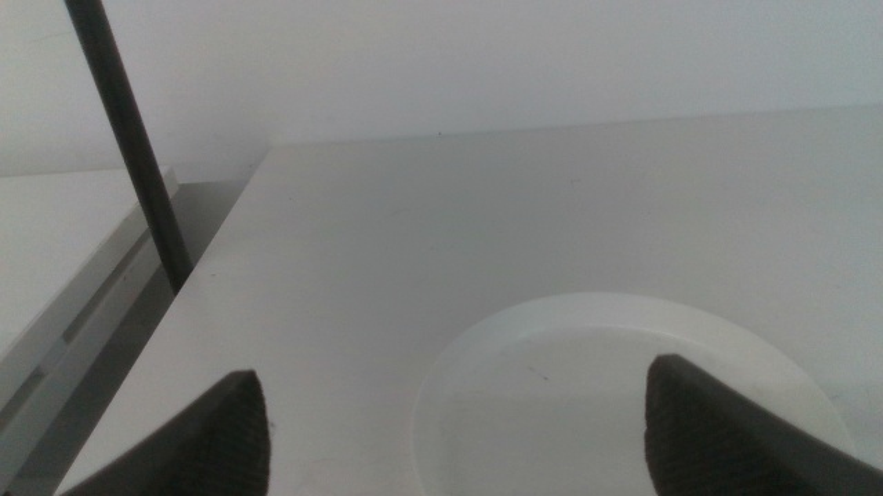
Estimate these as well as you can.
lateral move to align with the dark pole at column 131, row 138: Left 20 centimetres.
lateral move to align with the white bowl at column 622, row 386: Right 9 centimetres.
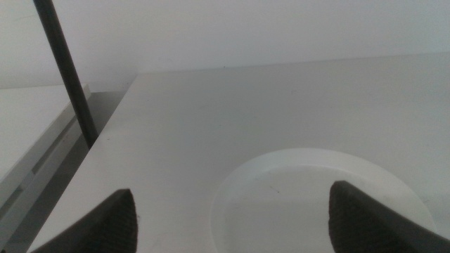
lateral move to align with the white bowl at column 316, row 204: Right 8 centimetres.
lateral move to align with the dark upright rod at column 67, row 70: Left 20 centimetres.
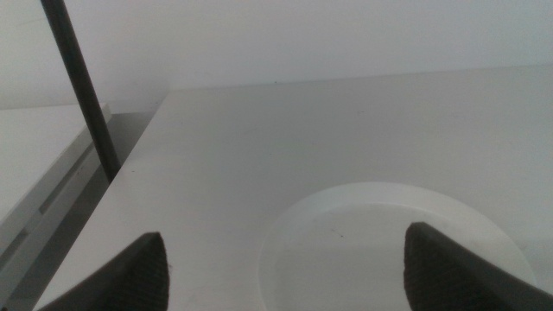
lateral move to align with the white bowl at column 390, row 242: Right 9 centimetres.
lateral move to align with the dark vertical pole at column 82, row 86: Left 20 centimetres.
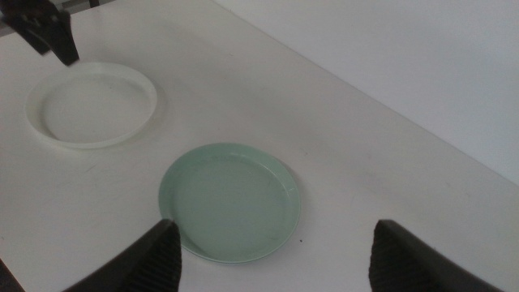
lateral move to align with the mint green bowl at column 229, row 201: Left 5 centimetres.
